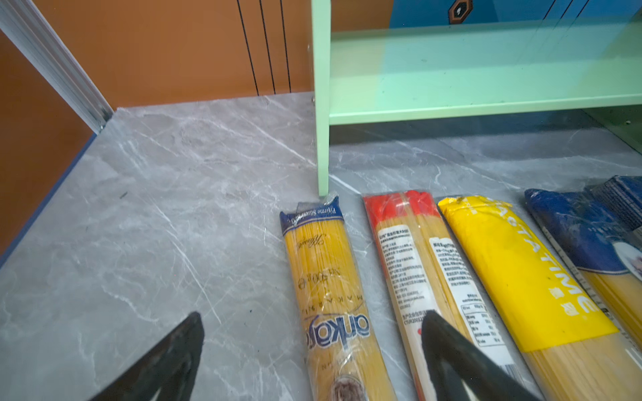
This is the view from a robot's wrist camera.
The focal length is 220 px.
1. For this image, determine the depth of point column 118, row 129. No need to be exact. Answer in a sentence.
From where the picture was taken, point column 118, row 129 is about 43 cm away.
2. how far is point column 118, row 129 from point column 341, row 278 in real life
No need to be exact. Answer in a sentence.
The estimated distance from point column 118, row 129 to point column 341, row 278 is 49 cm.
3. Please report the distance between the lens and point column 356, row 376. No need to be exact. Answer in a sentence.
Along the camera's viewing axis, point column 356, row 376 is 17 cm out.
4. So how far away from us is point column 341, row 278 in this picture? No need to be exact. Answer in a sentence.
From the lens, point column 341, row 278 is about 21 cm away.
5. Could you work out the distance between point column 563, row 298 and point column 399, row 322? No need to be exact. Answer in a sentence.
The Euclidean distance from point column 563, row 298 to point column 399, row 322 measures 14 cm.
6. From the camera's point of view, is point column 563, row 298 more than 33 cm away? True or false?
false
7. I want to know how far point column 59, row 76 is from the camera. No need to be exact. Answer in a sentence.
The distance from the camera to point column 59, row 76 is 41 cm.
